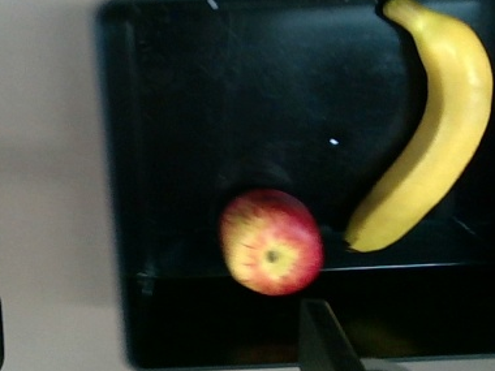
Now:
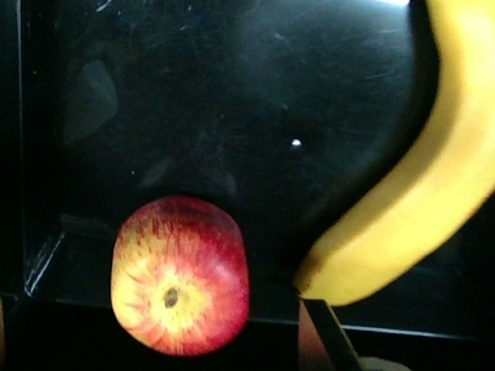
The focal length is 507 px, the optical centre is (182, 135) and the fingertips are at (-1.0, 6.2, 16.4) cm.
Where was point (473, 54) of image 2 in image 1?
[448, 71]
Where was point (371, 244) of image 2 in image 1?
[396, 204]
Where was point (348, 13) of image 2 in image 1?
[360, 51]
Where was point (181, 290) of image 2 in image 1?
[277, 250]
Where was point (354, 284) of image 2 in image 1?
[388, 233]
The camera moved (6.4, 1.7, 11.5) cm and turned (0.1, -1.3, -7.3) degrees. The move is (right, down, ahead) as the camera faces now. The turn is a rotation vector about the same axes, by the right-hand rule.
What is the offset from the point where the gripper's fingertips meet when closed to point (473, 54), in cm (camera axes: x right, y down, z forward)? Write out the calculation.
Match in image 1: (448, 71)
Lens distortion: small
With the camera's turn undone = (448, 71) rotated by (-0.1, 1.3, 7.3) degrees = (469, 107)
Disparity in y = 107 − 54 = 53 px
Pixels from centre = 107 − 135 = -28 px
Depth = (focal length × move down − pixels from centre × move ahead) / disparity = (507 × 1.7 − (-28) × 11.5) / 53 = (861.9 − (-322)) / 53 = 1183.9 / 53 = 22.3 cm
Right of the camera = (x − centre x) × depth / focal length = (473 − 182) × 22.3 / 507 = 12.8 cm
Down from the camera = (y − centre y) × depth / focal length = (54 − 135) × 22.3 / 507 = -3.6 cm
Offset = (right, down, depth) − fingertips = (12.8, -3.6, 22.3) − (-1.0, 6.2, 16.4) = (13.8, -9.8, 5.9) cm
Between the fingers? no
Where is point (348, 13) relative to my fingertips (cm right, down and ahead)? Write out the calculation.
Match in image 1: (360, 51)
Lens distortion: small
With the camera's turn undone = (360, 51) rotated by (-0.1, 1.3, 7.3) degrees = (382, 75)
Disparity in y = 75 − 13 = 62 px
Pixels from centre = 75 − 135 = -60 px
Depth = (focal length × move down − pixels from centre × move ahead) / disparity = (507 × 1.7 − (-60) × 11.5) / 62 = (861.9 − (-690)) / 62 = 1551.9 / 62 = 25.0 cm
Right of the camera = (x − centre x) × depth / focal length = (348 − 182) × 25.0 / 507 = 8.2 cm
Down from the camera = (y − centre y) × depth / focal length = (13 − 135) × 25.0 / 507 = -6.0 cm
Offset = (right, down, depth) − fingertips = (8.2, -6.0, 25.0) − (-1.0, 6.2, 16.4) = (9.2, -12.2, 8.6) cm
Between the fingers? no
